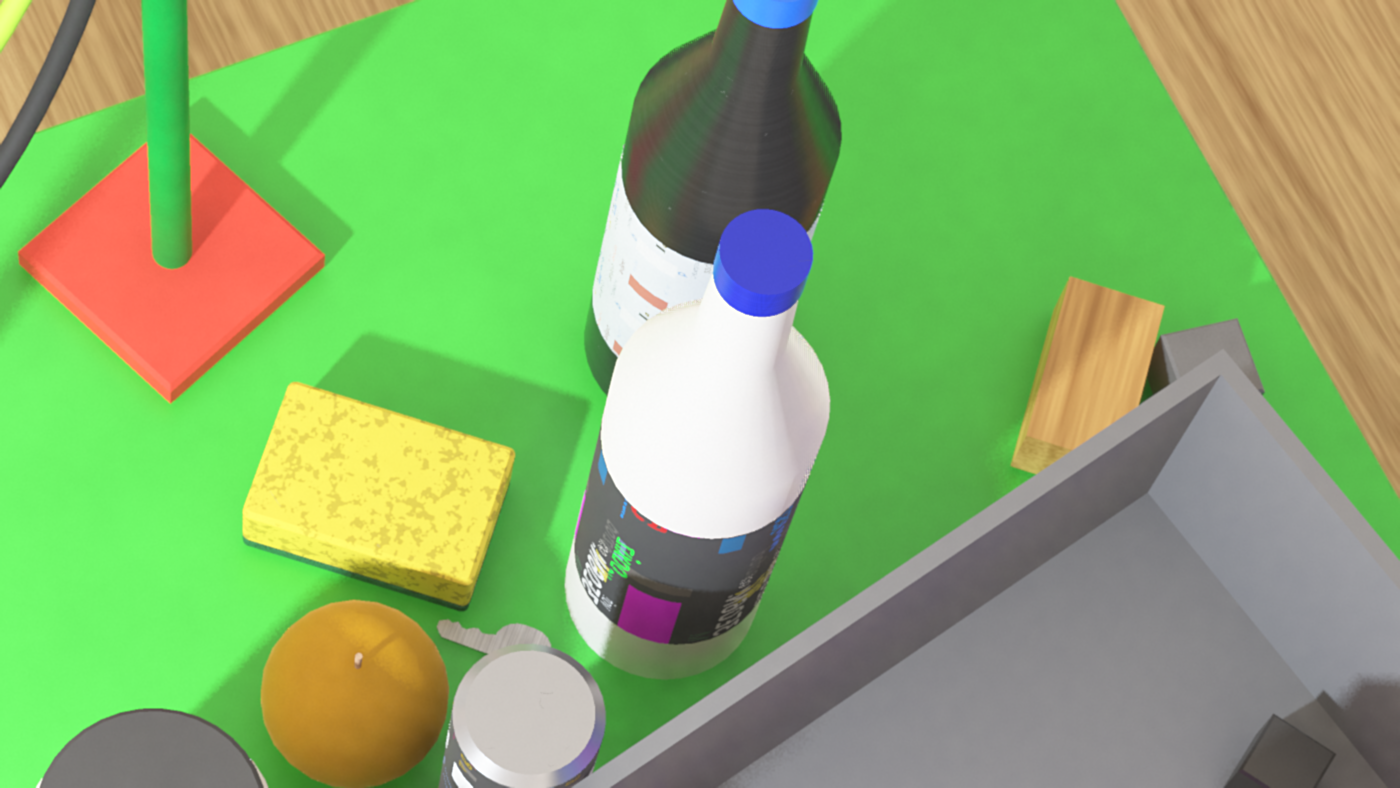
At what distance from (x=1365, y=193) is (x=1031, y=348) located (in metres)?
1.000

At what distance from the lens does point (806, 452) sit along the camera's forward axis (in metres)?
1.231

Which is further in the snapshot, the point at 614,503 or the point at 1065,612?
the point at 1065,612

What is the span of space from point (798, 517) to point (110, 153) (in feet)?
1.034

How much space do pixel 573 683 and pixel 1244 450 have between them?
0.931 ft

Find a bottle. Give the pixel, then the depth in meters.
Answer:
(700, 461), 1.214 meters

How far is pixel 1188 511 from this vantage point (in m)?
1.424

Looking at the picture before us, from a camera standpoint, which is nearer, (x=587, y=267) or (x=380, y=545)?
(x=380, y=545)

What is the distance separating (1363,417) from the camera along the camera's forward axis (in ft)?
7.698

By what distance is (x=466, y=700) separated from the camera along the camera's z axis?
123.8 cm

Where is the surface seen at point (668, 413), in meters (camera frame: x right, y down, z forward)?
(-0.011, 0.007, 1.209)

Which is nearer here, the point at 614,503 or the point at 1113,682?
the point at 614,503

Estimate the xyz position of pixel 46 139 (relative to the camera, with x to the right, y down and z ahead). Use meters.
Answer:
(-0.264, -0.103, 1.456)

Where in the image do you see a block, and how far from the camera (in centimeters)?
(1086, 371), 143.2 centimeters

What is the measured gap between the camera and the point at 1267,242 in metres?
2.390

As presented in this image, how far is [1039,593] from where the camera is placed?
142.2cm

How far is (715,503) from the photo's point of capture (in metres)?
1.229

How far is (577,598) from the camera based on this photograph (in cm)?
137.9

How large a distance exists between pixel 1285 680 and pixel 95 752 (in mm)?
475
